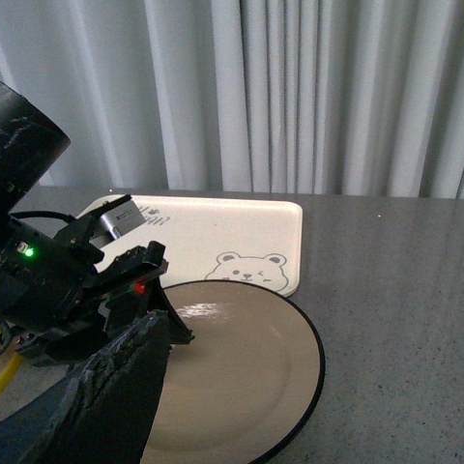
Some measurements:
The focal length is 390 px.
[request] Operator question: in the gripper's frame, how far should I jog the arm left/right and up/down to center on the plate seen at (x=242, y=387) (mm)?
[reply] Left by 49 millimeters / down by 226 millimeters.
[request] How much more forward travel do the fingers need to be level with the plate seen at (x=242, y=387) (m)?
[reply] 0.159 meters.
